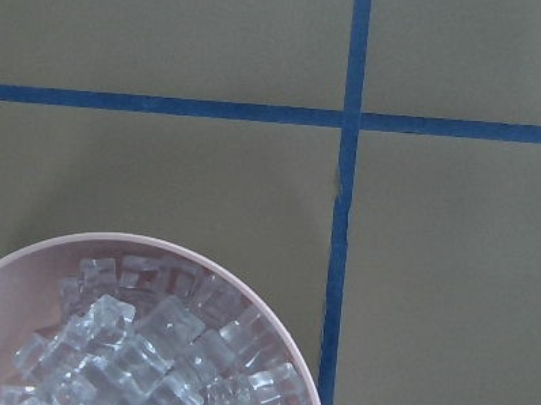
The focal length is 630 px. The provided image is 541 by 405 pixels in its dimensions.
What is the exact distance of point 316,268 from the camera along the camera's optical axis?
0.371 metres

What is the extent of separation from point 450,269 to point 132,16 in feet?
0.795

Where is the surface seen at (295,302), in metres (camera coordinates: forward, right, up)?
(0.373, 0.015, -0.059)

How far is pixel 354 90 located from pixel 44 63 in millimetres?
190

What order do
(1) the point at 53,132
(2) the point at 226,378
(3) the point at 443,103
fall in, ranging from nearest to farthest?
(2) the point at 226,378 → (3) the point at 443,103 → (1) the point at 53,132

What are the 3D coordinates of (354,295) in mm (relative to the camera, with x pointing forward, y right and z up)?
(369, 49, -55)

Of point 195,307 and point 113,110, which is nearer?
point 195,307

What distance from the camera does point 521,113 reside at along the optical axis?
0.358 metres

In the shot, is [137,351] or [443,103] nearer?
[137,351]

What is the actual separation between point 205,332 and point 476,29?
0.229m

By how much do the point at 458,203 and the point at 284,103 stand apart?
4.61 inches

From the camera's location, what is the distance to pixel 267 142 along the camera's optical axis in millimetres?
374

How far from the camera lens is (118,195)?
383 mm

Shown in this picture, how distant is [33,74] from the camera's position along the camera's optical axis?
38.9 cm

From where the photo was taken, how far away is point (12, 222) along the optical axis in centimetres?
39.0

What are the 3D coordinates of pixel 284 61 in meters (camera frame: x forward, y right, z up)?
(0.372, 0.009, 0.084)

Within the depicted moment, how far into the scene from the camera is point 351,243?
36.9 centimetres

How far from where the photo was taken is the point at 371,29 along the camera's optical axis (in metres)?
0.367

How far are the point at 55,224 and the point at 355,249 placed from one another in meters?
0.183

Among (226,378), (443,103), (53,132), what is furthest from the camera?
(53,132)

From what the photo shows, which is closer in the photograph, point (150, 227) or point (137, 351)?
point (137, 351)

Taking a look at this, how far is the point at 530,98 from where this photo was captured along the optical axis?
35.8 cm

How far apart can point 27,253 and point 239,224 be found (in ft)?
0.416
